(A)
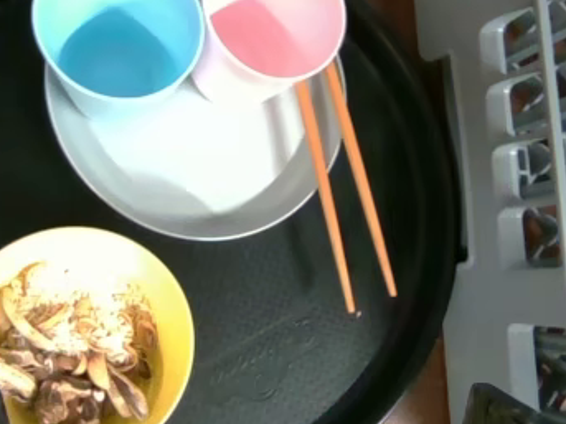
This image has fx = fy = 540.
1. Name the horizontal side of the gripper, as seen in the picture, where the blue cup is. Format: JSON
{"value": "left"}
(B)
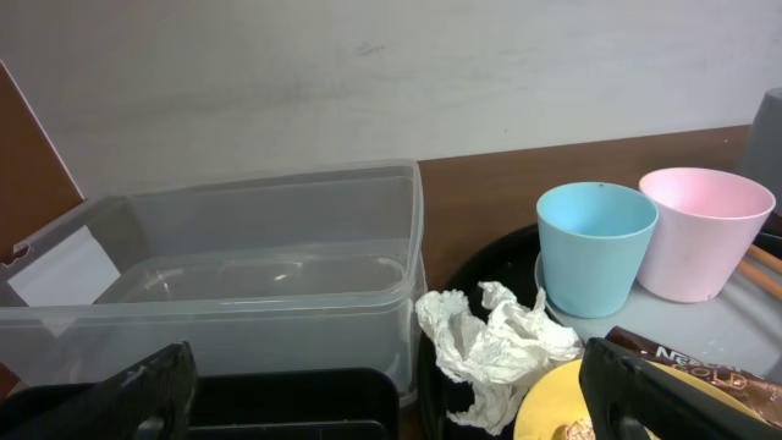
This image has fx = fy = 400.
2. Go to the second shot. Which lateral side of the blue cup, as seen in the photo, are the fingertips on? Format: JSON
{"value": "left"}
